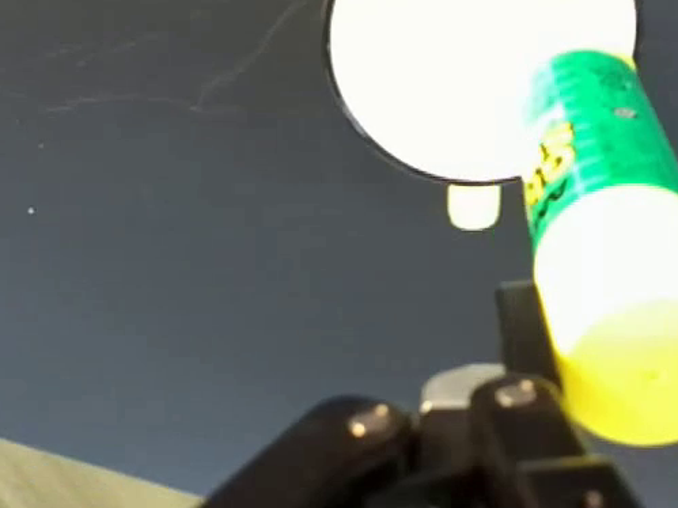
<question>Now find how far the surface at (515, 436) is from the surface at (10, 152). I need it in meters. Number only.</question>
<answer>0.348</answer>
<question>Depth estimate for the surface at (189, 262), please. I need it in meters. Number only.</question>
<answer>0.444</answer>
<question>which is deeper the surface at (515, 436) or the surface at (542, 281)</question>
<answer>surface at (542, 281)</answer>
